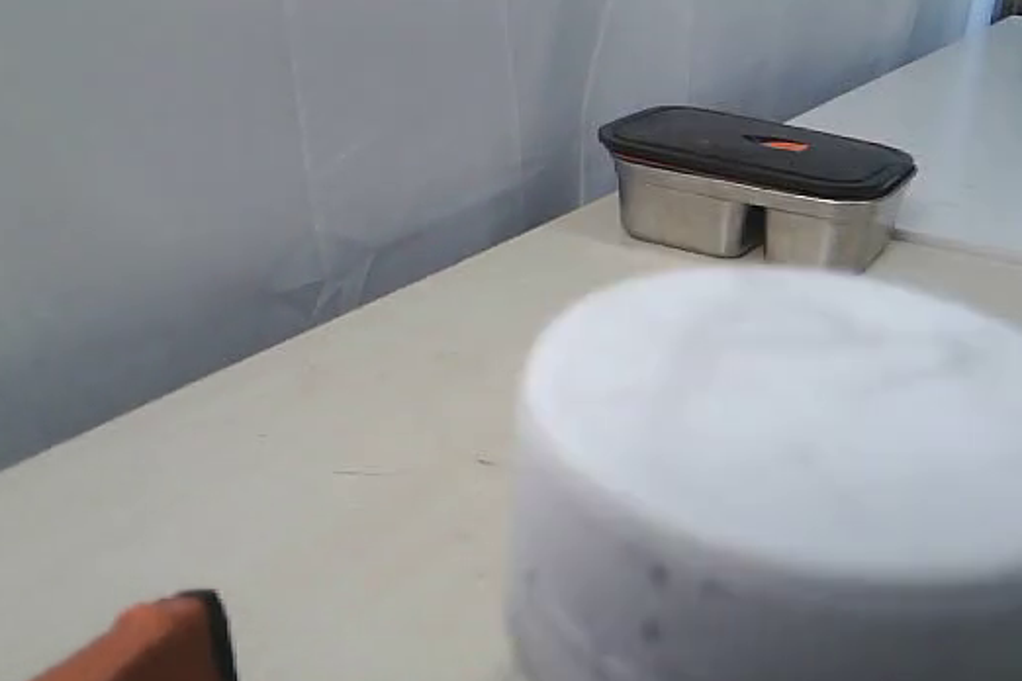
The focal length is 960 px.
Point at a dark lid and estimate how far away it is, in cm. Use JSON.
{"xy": [703, 143], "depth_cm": 74.2}
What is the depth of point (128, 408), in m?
0.58
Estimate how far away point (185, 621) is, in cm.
10.7
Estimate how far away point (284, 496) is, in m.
0.45
